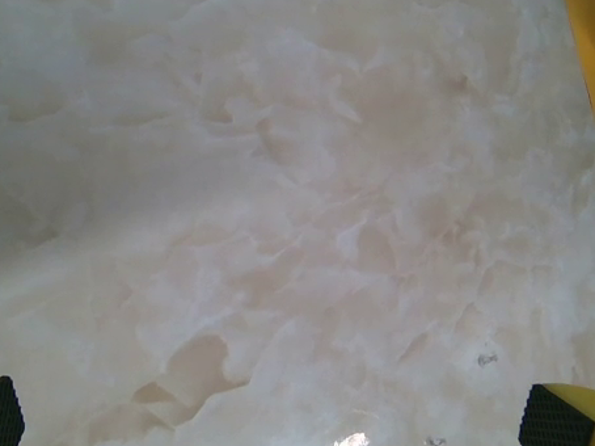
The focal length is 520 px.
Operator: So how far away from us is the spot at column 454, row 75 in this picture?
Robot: Depth: 11.8 inches.
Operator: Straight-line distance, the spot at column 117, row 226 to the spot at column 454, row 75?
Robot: Just about 8.2 inches.
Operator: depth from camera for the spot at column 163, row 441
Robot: I'd say 7.5 inches.
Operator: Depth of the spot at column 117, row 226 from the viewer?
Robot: 7.6 inches.
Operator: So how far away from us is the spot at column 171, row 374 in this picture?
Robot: It's about 7.7 inches away.
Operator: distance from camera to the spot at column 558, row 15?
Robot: The camera is 14.2 inches from the spot at column 558, row 15.
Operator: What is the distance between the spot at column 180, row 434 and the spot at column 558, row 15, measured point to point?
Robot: 14.1 inches
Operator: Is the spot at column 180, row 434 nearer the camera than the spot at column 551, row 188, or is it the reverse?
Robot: The closer one is the spot at column 180, row 434.
